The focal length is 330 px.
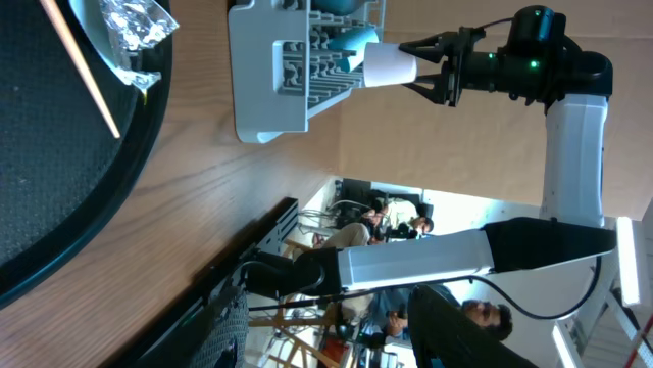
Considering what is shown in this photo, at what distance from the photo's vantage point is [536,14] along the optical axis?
0.461 metres

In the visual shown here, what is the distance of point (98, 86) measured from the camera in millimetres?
252

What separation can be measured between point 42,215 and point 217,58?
0.243 meters

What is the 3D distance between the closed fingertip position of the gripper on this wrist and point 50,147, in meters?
0.241

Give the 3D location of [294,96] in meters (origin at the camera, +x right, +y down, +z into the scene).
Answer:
(-0.043, -0.108, 0.410)

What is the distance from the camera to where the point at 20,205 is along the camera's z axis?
217 mm

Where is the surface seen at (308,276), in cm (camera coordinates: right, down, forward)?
(-2.8, 12.6, 45.4)

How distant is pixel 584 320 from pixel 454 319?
4.484m

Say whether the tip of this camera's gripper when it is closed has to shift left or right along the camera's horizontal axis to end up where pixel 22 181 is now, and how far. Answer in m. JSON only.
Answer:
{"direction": "left", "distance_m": 0.200}

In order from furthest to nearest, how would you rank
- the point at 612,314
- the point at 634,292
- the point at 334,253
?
the point at 612,314 > the point at 634,292 > the point at 334,253

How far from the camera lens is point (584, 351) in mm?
3305

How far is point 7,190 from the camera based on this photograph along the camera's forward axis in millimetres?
209

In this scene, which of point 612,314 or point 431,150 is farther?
point 612,314

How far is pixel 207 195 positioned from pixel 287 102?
0.504 ft

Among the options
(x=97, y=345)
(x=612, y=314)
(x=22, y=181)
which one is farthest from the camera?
(x=612, y=314)

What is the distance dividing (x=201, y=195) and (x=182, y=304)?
130mm

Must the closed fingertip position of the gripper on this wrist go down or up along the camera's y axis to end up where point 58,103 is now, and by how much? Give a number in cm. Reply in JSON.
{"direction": "up", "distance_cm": 9.0}

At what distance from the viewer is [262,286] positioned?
48.1 cm

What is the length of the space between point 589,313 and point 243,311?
4431 mm

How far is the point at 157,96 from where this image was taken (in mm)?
291

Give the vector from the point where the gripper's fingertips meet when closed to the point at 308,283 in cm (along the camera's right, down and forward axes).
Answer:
(-2.7, 10.1, 35.7)

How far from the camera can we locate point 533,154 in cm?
82.1

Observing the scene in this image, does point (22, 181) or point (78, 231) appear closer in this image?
point (22, 181)

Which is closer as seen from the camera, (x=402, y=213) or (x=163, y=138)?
(x=163, y=138)

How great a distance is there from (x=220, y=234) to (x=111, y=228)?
17.7 centimetres

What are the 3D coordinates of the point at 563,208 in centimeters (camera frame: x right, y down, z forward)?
(29.1, 2.9, 40.7)

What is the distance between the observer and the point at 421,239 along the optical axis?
1.440 feet
